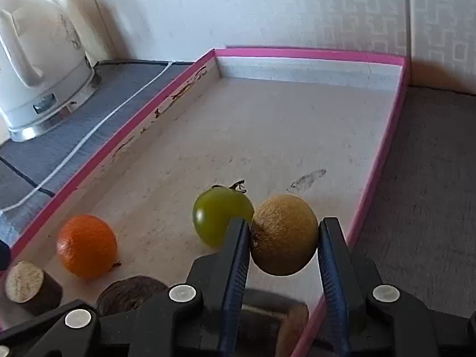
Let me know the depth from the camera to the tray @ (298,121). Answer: 26.1cm, roughly.
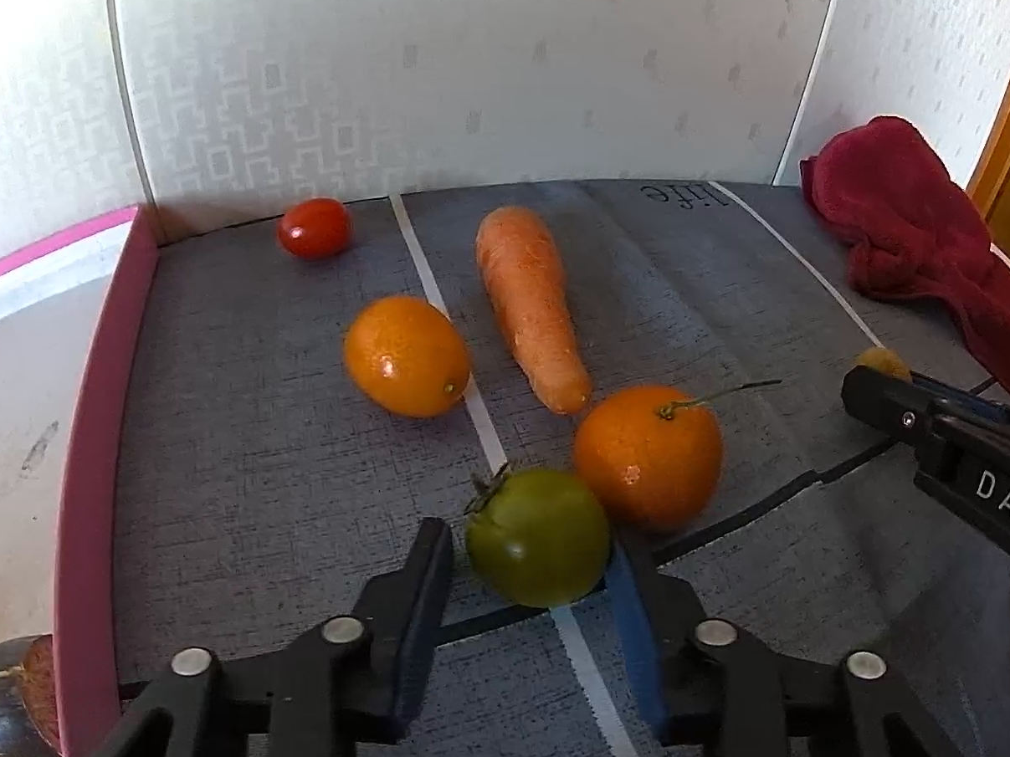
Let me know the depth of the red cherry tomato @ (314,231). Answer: 18.9cm, roughly.
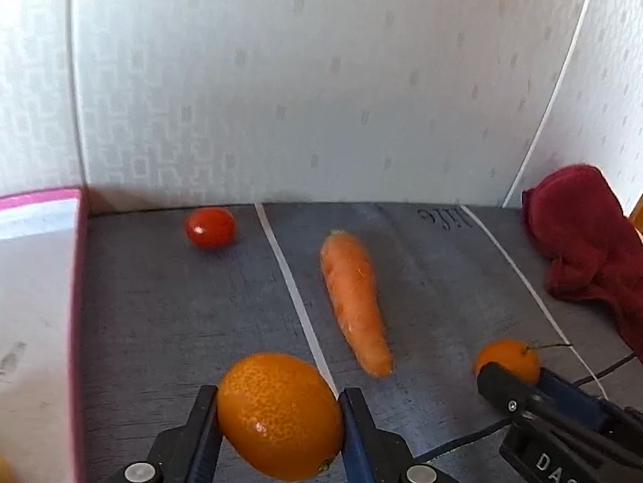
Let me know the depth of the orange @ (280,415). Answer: 9.6cm, roughly.
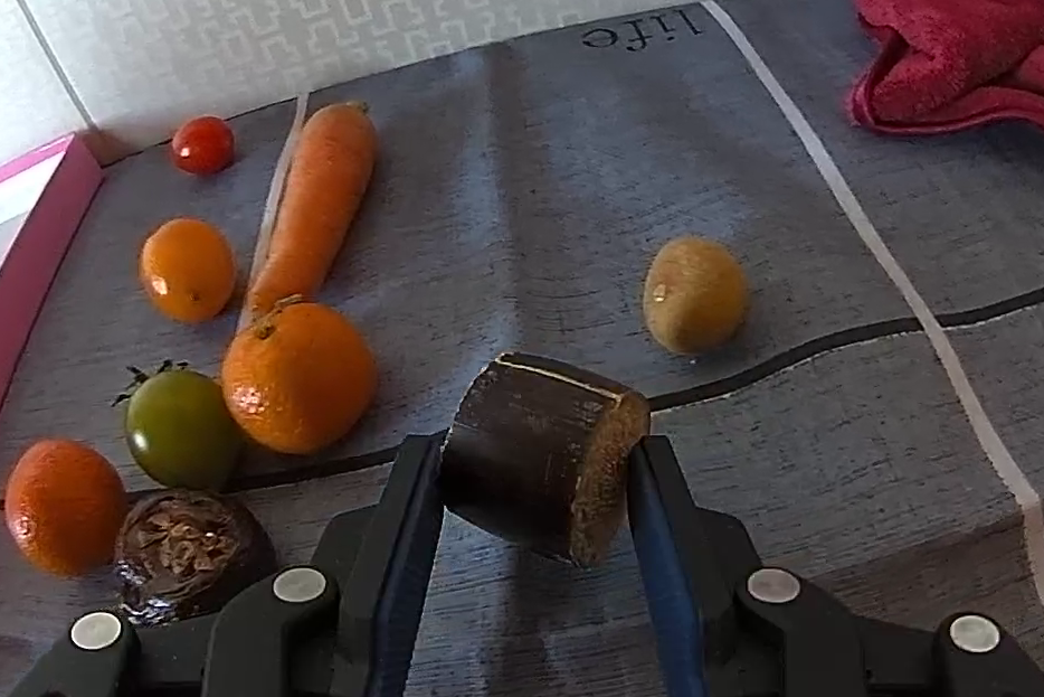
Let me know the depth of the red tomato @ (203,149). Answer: 27.4cm, roughly.
